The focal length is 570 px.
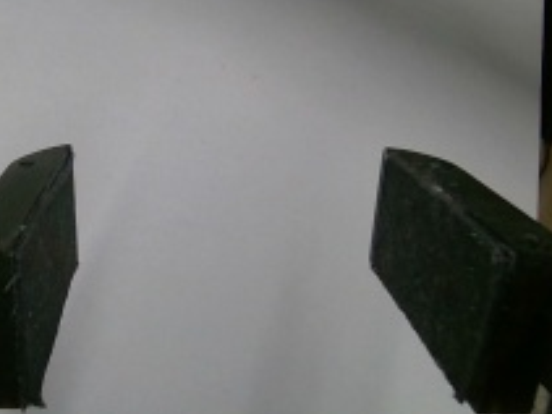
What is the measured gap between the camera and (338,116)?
23.5 centimetres

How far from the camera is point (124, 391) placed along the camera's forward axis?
155 millimetres

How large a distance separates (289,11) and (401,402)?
0.517ft

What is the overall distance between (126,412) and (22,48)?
120 mm

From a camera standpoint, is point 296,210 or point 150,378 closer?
point 150,378

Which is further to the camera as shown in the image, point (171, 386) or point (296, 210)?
point (296, 210)

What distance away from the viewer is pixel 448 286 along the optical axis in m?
0.091

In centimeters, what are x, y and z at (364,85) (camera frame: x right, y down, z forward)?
(3.6, -5.2, 24.9)

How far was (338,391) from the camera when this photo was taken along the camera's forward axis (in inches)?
7.49

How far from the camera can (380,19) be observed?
0.889 feet

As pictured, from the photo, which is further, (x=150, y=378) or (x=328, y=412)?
(x=328, y=412)

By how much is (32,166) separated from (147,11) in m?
0.136

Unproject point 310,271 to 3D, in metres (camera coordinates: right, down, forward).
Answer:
(0.011, 0.022, 0.201)

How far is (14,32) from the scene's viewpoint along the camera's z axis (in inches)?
6.96

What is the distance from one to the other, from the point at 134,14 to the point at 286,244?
0.333 ft

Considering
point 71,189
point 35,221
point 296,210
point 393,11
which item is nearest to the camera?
point 35,221

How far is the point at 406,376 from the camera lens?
8.09 inches

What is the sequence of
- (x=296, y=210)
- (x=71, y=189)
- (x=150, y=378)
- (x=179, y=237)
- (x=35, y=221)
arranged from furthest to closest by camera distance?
(x=296, y=210) > (x=179, y=237) > (x=150, y=378) > (x=71, y=189) > (x=35, y=221)

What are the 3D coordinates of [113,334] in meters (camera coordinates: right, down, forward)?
(-0.047, 0.037, 0.160)

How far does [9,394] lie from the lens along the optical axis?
7.1cm

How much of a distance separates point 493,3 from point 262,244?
20.9 cm

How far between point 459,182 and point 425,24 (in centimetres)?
20.9

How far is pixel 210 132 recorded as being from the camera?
7.95 inches
